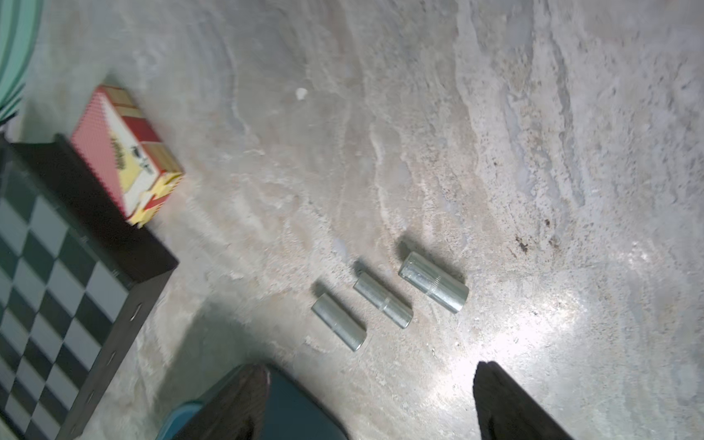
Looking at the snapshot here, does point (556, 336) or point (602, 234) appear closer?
point (602, 234)

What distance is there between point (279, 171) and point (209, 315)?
0.16 metres

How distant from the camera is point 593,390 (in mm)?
181

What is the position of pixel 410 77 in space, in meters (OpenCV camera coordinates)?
(0.038, -0.086, 0.180)

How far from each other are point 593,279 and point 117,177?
374mm

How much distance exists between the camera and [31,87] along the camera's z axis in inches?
11.58

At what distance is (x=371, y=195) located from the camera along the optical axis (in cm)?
20.5

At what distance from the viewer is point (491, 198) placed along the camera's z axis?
178mm

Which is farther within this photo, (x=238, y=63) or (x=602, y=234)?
(x=238, y=63)

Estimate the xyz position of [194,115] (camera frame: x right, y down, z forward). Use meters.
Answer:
(-0.131, -0.081, 0.240)

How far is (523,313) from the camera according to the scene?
0.18m

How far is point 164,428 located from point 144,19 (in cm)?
33.7

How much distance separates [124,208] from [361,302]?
22.6 centimetres

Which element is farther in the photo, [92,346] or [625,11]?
[92,346]

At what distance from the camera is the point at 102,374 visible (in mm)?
317

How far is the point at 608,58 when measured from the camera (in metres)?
0.14

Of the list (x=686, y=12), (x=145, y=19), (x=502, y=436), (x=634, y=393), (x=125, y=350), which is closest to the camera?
(x=502, y=436)

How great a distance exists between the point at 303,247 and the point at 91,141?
211 millimetres

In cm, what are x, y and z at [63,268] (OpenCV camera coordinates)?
(-26.2, 4.1, 26.8)

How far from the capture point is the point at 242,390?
3.43 inches

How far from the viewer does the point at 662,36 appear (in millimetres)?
137

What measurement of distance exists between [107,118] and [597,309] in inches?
15.48

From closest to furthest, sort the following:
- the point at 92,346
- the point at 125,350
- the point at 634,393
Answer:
the point at 634,393
the point at 92,346
the point at 125,350
